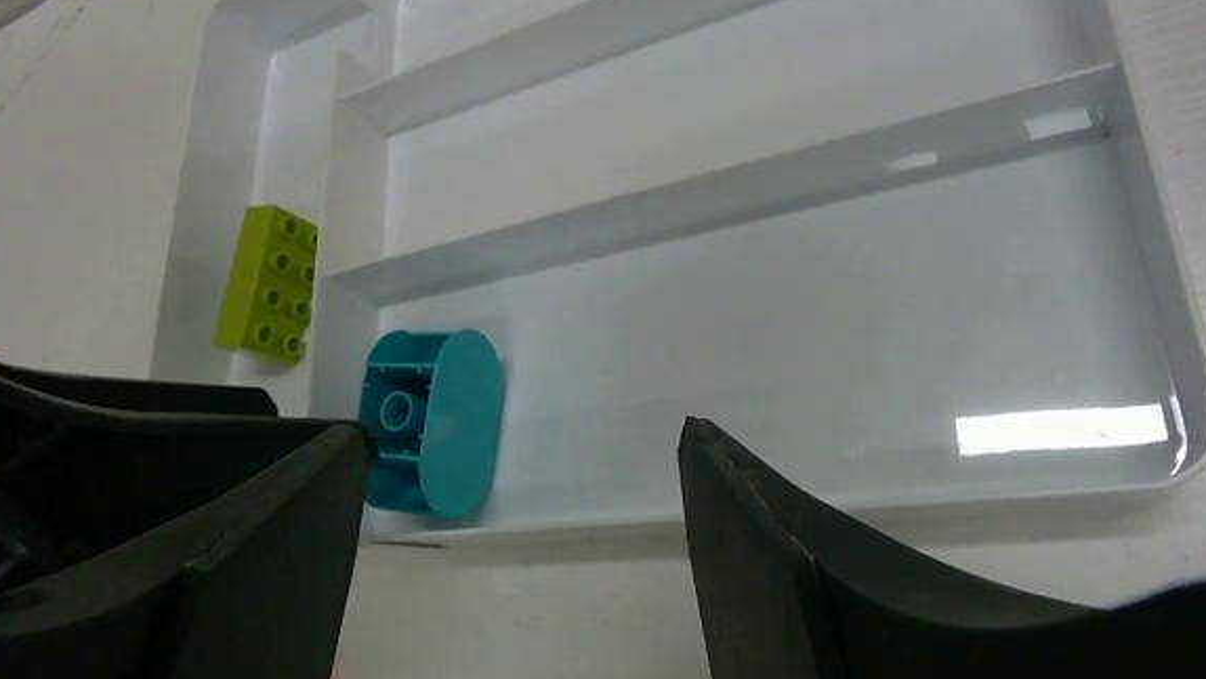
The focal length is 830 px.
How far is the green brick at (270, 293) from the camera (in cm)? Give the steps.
Physical size ≈ 6.2 cm
Edges: (256, 355), (289, 213)
Size in pixels = sqrt((289 - 256)^2 + (355 - 213)^2) = 146 px
Depth = focal length * physical size / size in pixels = 830 * 6.2 / 146 = 35.2 cm
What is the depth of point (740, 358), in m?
0.261
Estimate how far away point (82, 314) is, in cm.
47.3
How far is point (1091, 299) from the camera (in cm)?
21.5
